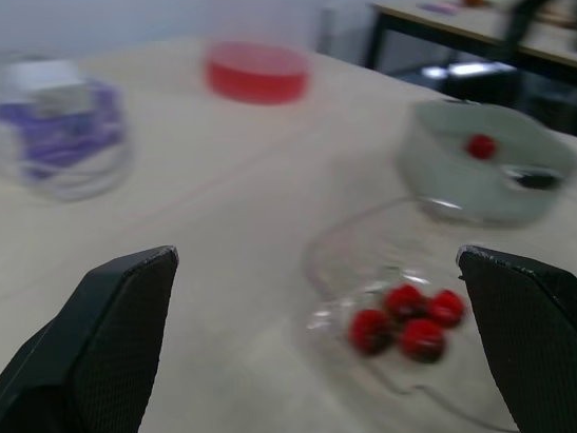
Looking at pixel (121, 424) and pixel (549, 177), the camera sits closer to pixel (121, 424).
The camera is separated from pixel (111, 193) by 38 cm.
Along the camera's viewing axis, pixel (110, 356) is 6 cm out.
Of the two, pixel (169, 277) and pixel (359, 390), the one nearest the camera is pixel (169, 277).
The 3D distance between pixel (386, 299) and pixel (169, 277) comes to 24 cm.
